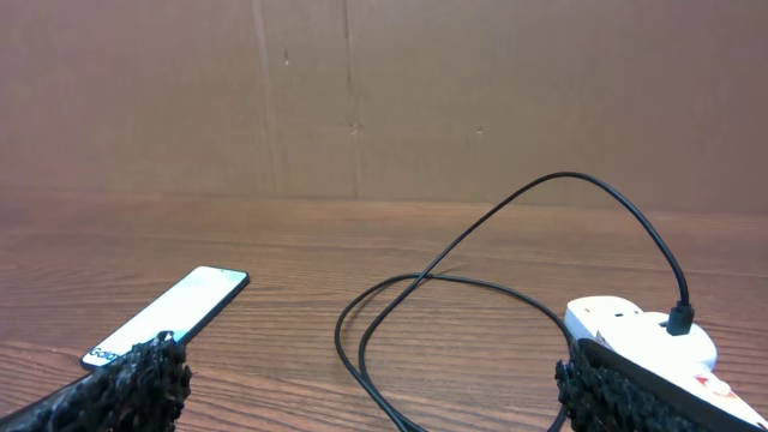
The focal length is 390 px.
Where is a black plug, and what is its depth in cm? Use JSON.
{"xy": [681, 313], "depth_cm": 26.0}
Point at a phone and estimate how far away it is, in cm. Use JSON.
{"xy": [196, 299], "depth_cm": 41.4}
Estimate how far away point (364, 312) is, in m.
0.395
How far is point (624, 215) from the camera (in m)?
0.563
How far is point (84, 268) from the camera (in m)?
0.498
